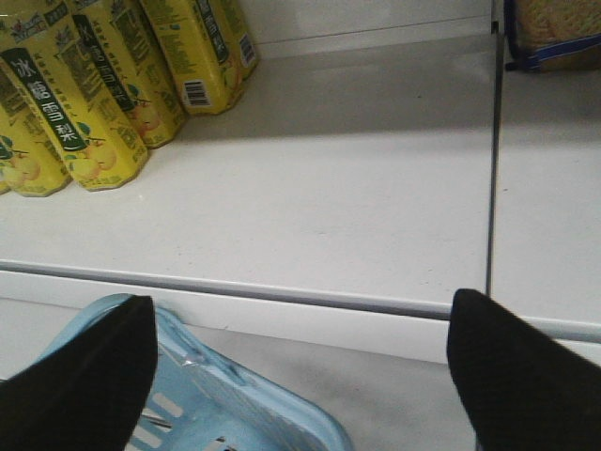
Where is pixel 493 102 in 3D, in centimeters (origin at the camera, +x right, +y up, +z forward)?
(15.9, 8.9, 38.0)

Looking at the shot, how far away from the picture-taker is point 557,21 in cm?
35.2

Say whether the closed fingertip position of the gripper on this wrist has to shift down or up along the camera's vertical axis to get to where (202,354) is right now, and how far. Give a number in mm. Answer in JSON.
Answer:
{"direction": "down", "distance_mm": 80}

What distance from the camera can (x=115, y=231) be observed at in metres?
0.38

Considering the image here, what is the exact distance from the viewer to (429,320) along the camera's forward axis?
0.823 feet

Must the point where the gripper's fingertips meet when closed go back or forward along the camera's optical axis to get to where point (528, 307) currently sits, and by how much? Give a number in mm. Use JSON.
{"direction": "forward", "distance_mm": 109}

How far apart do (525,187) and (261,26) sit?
1.213 feet

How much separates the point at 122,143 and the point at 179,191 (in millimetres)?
71

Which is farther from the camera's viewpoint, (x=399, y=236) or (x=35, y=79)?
(x=35, y=79)

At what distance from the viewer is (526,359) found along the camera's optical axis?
85 millimetres

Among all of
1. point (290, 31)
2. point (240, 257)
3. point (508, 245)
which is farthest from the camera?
point (290, 31)

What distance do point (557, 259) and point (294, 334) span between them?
15.6 centimetres

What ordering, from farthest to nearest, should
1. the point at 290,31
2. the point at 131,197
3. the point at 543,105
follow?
the point at 290,31, the point at 131,197, the point at 543,105

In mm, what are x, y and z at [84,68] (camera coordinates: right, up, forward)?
(-172, 116, 375)

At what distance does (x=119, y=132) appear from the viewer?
1.350 feet

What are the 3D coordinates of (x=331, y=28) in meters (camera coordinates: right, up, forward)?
(0.037, 0.205, 0.520)

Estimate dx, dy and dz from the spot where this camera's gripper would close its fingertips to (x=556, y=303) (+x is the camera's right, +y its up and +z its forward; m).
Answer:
(0.126, -0.015, 0.107)

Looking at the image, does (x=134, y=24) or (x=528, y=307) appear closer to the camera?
(x=528, y=307)

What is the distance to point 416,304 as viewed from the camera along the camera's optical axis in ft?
0.84

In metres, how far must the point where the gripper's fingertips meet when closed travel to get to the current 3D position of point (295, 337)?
0.18

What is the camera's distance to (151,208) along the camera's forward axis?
0.39m

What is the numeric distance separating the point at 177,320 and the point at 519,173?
247 millimetres

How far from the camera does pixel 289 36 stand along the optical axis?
21.26 inches

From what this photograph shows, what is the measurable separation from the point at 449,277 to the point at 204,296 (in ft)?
0.51

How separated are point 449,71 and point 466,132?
104 millimetres

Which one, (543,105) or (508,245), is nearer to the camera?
(508,245)

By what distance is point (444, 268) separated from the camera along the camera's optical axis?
26.8 cm
